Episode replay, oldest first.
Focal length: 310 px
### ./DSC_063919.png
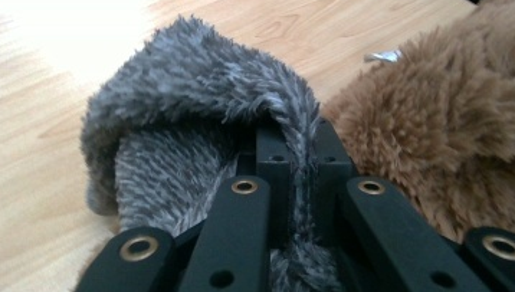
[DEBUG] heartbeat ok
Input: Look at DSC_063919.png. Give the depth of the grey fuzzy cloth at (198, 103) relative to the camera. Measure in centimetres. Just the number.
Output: 9.6
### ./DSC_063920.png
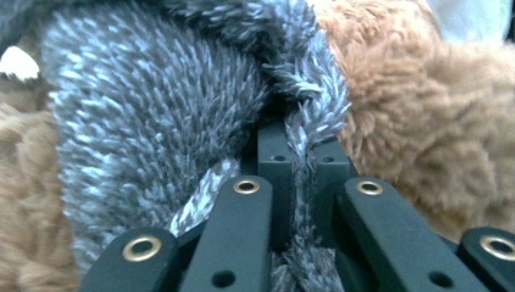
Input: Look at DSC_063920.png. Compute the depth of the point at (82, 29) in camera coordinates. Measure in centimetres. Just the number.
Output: 8.7
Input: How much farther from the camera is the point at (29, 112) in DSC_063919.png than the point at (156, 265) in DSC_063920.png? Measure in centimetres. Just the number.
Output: 16.9
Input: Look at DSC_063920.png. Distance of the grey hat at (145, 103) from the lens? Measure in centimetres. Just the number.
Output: 8.8
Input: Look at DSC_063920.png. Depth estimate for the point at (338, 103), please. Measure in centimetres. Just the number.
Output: 9.4
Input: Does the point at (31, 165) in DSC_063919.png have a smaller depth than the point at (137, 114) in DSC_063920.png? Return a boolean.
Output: False
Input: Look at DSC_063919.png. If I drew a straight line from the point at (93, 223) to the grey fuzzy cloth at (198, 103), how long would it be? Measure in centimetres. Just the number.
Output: 13.7
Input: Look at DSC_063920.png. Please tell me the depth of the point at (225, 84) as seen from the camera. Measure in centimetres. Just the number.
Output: 9.5
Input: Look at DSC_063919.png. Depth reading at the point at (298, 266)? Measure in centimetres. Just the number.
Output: 8.3
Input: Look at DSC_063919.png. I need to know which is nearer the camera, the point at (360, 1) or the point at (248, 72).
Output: point at (248, 72)
